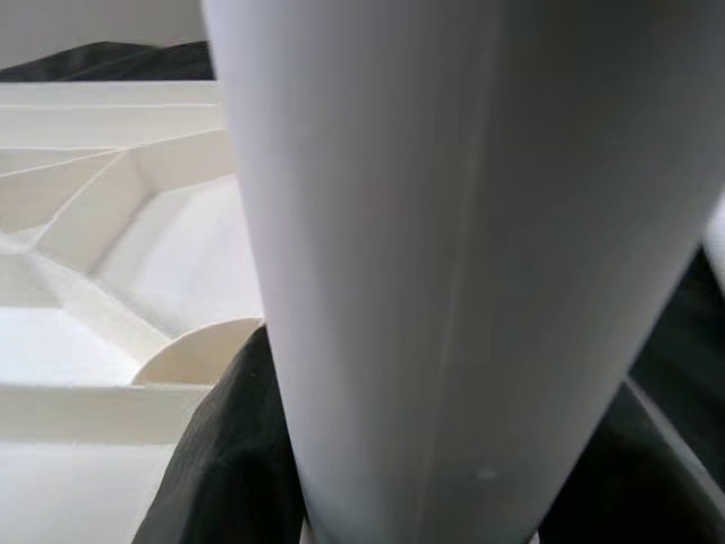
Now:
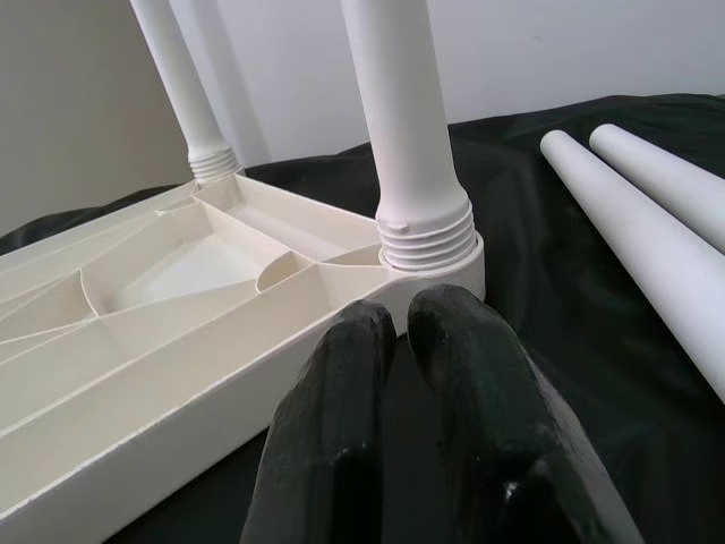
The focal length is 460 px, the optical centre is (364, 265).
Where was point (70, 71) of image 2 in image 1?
out of view
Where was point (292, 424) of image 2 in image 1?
on the gripper
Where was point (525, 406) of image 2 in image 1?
on the gripper
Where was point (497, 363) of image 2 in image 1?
on the gripper
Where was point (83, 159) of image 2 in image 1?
out of view
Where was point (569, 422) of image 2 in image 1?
on the gripper
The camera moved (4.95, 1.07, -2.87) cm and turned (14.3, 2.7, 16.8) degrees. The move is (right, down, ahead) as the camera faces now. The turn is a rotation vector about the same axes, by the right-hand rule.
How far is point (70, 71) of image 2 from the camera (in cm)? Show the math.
In image 1: out of view, so can't triangulate
Estimated depth: about 83.3 cm
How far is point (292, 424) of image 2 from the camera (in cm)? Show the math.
In image 1: it moves with the camera, so can't triangulate
Estimated depth: about 6.3 cm
